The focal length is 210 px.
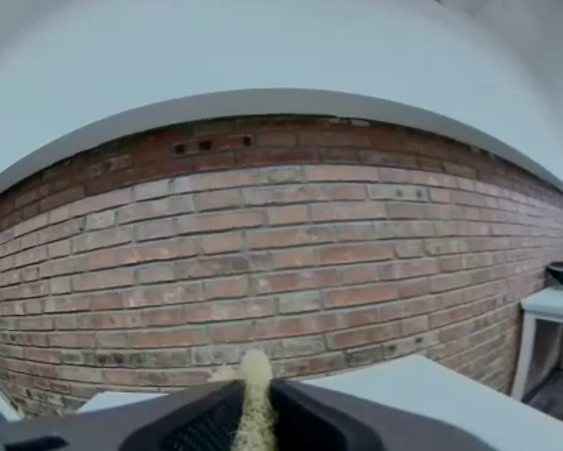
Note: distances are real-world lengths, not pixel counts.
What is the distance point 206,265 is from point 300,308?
27.0cm

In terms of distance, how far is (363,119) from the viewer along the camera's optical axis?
671 millimetres

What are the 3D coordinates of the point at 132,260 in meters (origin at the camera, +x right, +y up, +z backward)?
(-0.398, -0.078, -0.467)

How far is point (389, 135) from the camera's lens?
26.63 inches

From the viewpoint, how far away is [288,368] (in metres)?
0.458

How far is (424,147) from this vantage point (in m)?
0.697

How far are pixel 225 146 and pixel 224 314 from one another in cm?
46.3

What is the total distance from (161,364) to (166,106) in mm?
672

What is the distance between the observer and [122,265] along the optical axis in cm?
45.9

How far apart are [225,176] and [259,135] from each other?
16.1 centimetres

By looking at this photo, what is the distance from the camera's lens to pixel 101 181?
19.89 inches

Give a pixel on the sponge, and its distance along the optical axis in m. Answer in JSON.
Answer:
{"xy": [255, 432], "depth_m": 0.068}

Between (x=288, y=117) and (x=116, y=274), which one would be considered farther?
(x=288, y=117)

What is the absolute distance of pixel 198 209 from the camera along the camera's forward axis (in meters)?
0.526

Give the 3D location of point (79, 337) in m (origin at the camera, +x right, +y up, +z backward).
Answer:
(-0.603, -0.298, -0.382)

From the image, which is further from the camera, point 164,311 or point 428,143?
point 428,143

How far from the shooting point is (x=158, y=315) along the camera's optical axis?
1.453ft

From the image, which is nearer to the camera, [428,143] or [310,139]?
[310,139]
